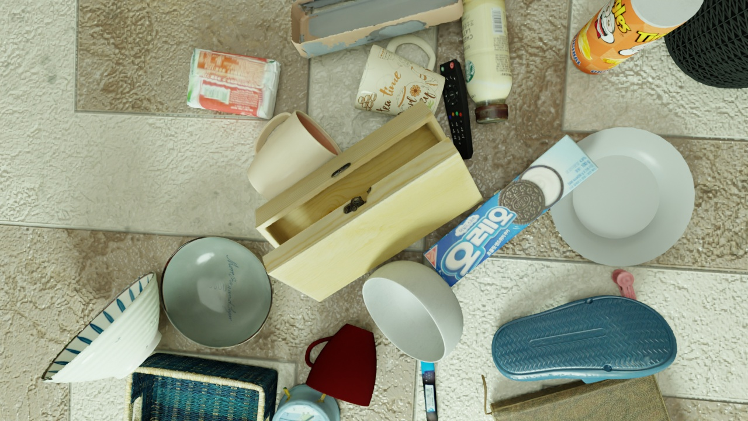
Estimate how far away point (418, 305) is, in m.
0.63
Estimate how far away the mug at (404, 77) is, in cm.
67.9
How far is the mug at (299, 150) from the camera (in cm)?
69.4
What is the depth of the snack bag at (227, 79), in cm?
71.1
